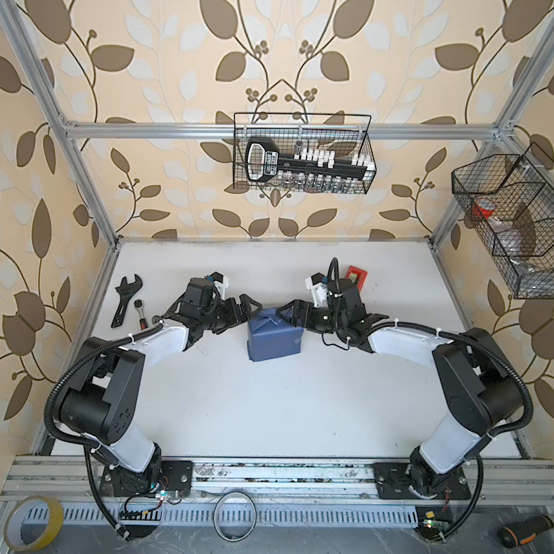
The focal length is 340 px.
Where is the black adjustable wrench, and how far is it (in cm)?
(126, 289), 108.0 cm
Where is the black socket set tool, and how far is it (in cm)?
(304, 169), 86.9 cm
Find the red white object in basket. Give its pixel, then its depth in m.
(483, 206), 0.897 m
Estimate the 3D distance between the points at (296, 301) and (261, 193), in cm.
44.4
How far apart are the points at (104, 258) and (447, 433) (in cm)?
115.0
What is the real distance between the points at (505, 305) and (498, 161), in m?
0.398
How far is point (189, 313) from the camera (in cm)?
74.2
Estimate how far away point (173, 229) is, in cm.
122.7
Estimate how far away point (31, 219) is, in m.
0.840
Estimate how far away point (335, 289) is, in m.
0.730
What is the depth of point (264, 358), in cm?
94.1
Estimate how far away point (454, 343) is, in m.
0.520
